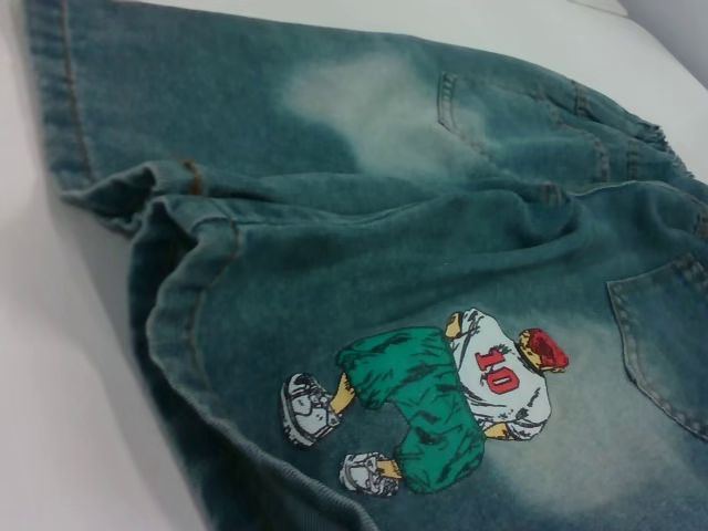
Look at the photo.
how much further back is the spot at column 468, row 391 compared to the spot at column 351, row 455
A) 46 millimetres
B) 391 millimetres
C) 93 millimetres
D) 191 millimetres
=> A
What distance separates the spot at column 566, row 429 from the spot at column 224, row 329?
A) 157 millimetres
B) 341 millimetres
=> A
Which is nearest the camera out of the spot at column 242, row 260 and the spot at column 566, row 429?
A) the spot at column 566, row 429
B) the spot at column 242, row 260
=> B
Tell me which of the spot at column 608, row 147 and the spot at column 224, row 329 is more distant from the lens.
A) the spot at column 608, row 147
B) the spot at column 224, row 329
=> A
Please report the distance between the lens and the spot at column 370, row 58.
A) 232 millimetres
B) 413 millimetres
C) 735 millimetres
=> B
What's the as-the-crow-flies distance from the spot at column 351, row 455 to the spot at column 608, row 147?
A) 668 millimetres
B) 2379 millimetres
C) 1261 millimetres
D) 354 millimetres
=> D
